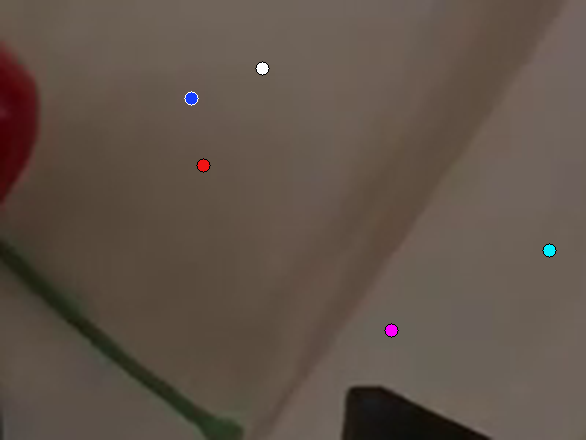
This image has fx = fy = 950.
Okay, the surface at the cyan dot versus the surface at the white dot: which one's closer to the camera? the surface at the white dot
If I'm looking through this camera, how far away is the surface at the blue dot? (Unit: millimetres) 101mm
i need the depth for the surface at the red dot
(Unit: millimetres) 104mm
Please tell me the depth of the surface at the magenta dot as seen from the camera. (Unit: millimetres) 122mm
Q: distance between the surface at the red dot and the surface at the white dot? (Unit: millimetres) 12mm
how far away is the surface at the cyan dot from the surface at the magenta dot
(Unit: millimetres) 23mm
